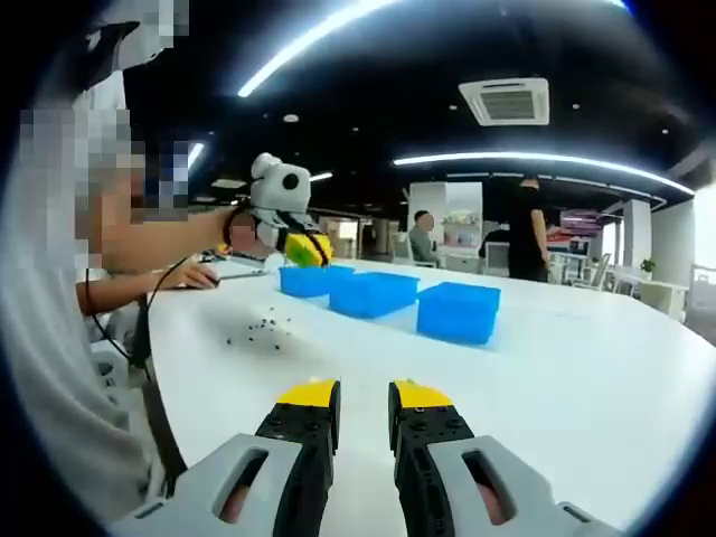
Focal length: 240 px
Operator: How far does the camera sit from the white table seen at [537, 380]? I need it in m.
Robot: 0.175 m
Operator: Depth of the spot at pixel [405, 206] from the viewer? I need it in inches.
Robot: 179.2 in
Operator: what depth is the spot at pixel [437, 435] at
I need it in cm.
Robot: 6.1 cm
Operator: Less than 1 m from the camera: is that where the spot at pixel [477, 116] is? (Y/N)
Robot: N
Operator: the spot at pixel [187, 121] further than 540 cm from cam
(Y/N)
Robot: N
